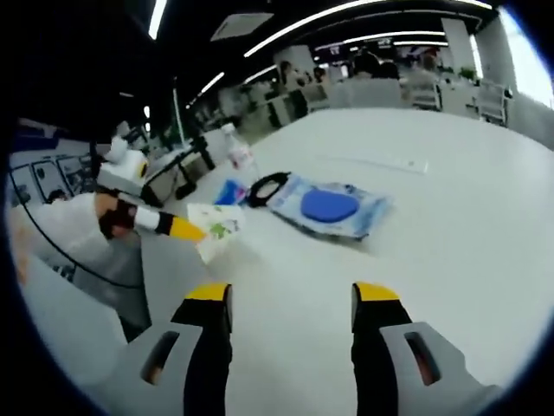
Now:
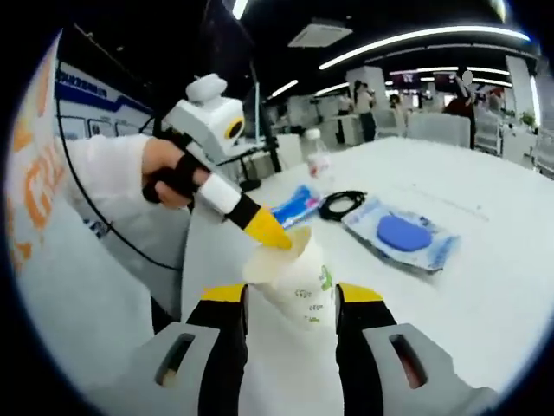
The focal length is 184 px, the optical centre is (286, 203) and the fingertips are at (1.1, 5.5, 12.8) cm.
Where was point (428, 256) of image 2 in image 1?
[355, 224]
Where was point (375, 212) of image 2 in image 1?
[297, 190]
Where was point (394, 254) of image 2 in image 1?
[319, 227]
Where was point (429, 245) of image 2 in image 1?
[356, 212]
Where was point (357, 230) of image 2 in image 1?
[282, 212]
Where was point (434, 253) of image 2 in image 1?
[361, 219]
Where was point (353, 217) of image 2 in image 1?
[277, 199]
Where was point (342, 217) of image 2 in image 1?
[267, 201]
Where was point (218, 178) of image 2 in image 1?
[142, 208]
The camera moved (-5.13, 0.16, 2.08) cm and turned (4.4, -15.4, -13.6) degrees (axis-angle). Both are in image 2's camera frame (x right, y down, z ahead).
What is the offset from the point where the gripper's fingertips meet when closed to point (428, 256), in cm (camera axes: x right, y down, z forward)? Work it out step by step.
Match in image 1: (355, 224)
Lens distortion: too large to triangulate
Depth: about 19.7 cm
Right of the camera: about 20.6 cm
Down from the camera: about 7.7 cm
From the fingertips = (right, down, depth) - fingertips = (20.6, 7.7, 19.7) - (1.1, 5.5, 12.8) = (19.5, 2.2, 6.9) cm
Would the fingertips close on that exact spot? no
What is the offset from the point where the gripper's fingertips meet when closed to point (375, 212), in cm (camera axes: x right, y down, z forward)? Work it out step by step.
Match in image 1: (297, 190)
Lens distortion: too large to triangulate
Depth: about 33.0 cm
Right of the camera: about 17.5 cm
Down from the camera: about 1.8 cm
From the fingertips = (right, down, depth) - fingertips = (17.5, 1.8, 33.0) - (1.1, 5.5, 12.8) = (16.4, -3.7, 20.2) cm
Would the fingertips close on that exact spot? no
